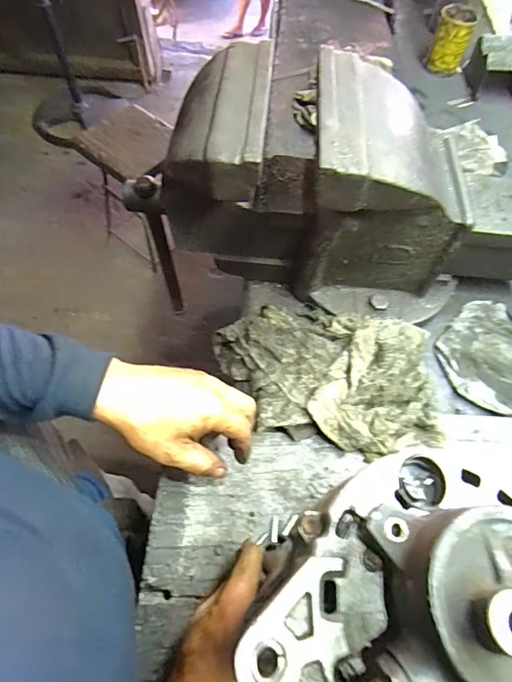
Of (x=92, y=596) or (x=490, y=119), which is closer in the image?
(x=92, y=596)

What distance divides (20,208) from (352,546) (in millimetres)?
1927

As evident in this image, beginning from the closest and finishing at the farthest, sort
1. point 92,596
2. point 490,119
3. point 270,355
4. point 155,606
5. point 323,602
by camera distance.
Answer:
1. point 323,602
2. point 92,596
3. point 155,606
4. point 270,355
5. point 490,119

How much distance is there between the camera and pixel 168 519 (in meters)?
0.471

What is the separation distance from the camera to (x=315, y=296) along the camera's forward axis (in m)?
0.578

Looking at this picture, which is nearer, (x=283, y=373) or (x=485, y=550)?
(x=485, y=550)

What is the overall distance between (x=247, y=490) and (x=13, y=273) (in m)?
1.478

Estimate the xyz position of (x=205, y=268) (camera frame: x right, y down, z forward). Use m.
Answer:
(-0.187, -0.277, 1.586)

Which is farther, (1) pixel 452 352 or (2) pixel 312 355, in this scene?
(1) pixel 452 352

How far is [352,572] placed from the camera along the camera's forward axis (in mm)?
219

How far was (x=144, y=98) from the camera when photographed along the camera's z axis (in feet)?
6.516

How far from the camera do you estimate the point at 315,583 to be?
8.43 inches

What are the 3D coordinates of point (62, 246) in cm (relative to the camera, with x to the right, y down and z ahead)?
(-73.2, -37.0, 164.6)

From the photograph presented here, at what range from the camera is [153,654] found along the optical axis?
1.402ft

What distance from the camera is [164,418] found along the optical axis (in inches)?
14.97

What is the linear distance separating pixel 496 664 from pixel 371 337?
1.152 feet

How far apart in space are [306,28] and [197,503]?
3.496 ft

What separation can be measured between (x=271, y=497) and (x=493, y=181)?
0.478m

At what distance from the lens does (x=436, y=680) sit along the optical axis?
0.556ft

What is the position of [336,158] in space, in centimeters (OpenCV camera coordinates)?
(7.1, -16.3, 35.8)

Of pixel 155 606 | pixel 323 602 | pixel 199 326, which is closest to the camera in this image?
pixel 323 602

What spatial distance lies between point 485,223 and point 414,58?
0.640 metres

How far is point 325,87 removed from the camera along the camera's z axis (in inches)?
15.89
